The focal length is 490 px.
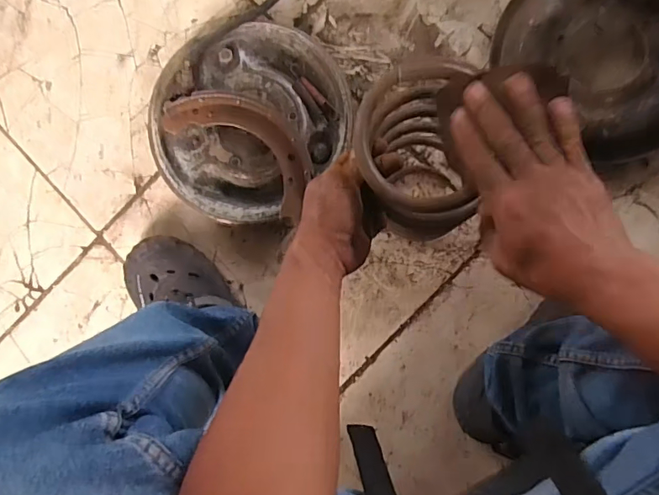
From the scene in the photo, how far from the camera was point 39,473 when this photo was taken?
252 millimetres

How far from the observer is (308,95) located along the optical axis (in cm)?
66.0

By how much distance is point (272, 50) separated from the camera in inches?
26.27

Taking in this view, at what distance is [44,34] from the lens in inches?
29.61

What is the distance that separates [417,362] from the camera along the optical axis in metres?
0.66

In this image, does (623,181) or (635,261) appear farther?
(623,181)

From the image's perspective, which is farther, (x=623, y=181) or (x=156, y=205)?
(x=156, y=205)

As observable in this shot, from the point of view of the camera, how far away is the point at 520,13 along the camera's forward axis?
2.088 ft

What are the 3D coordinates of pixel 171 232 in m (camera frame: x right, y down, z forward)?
(-0.233, -0.022, 0.717)

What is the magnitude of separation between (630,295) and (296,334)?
0.22m

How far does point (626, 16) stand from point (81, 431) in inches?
29.18

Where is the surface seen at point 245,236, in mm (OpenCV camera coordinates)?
(-122, -15, 704)

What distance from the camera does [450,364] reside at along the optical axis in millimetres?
657

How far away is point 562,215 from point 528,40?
0.41 m

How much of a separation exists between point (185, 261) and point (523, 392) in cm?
44.7

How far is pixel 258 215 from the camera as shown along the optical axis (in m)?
0.66

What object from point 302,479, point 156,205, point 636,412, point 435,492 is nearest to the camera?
point 302,479

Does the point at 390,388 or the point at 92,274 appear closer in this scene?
the point at 390,388

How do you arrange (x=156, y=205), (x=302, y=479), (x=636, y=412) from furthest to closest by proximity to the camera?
(x=156, y=205), (x=636, y=412), (x=302, y=479)

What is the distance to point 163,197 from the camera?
2.377 feet

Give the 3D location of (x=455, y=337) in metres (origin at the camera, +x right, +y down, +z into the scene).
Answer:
(0.169, 0.121, 0.658)

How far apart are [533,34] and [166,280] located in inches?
22.65

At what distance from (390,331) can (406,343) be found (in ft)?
0.09
